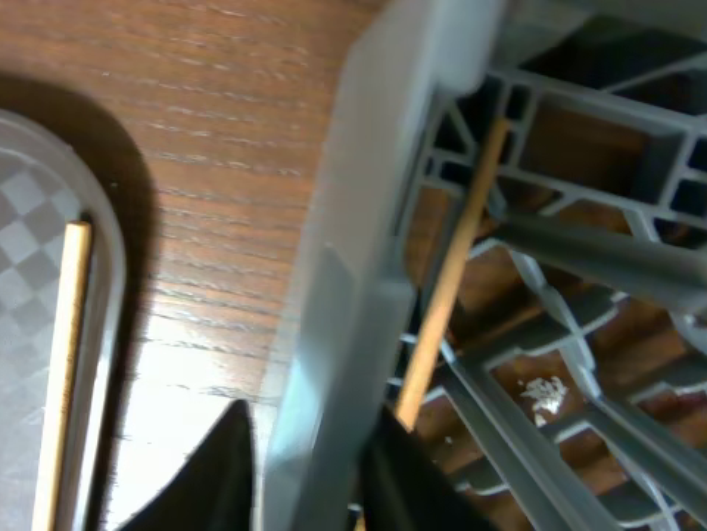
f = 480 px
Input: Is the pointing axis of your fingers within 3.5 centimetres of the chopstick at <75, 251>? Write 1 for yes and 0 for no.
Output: 0
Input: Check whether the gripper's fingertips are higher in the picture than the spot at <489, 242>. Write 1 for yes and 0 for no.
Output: 0
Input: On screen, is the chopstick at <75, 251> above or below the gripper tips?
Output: above
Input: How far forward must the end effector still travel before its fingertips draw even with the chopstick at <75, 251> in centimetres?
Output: 7.9
